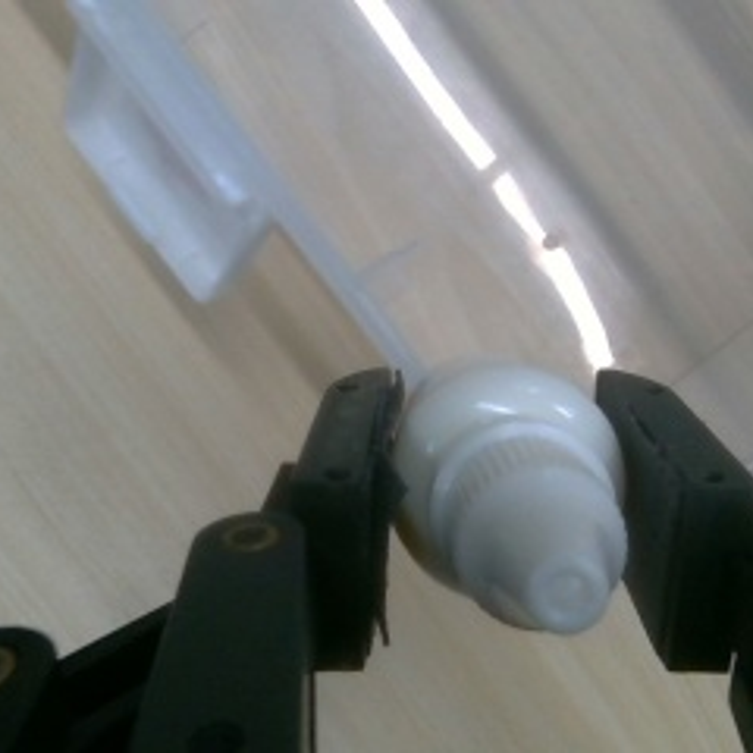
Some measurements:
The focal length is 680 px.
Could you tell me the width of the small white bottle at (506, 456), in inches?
1.0 in
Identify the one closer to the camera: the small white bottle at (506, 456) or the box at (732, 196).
the small white bottle
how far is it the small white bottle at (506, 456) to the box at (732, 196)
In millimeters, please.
230 mm
